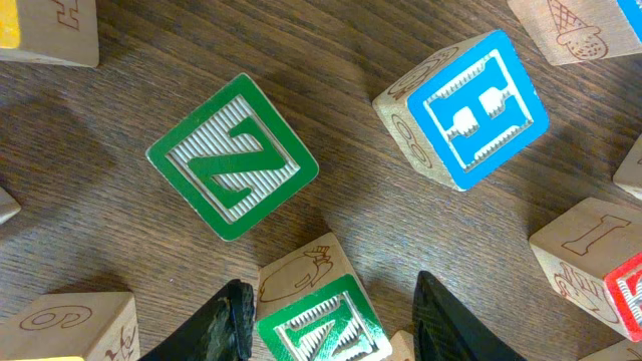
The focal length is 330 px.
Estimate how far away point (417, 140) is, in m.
0.09
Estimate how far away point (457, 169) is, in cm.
8.5
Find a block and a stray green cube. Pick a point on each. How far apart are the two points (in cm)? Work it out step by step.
Block: pixel (233, 158), depth ≈ 7.7 cm
Stray green cube: pixel (326, 327), depth ≈ 8.4 cm
Offset in the image plane ≈ 4.8 cm
Depth offset = 8.4 - 7.7 = 0.7 cm
Distance = √(offset in the image plane² + depth offset²) = √(4.8² + 0.7²) = 4.9 cm
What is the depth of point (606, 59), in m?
0.12
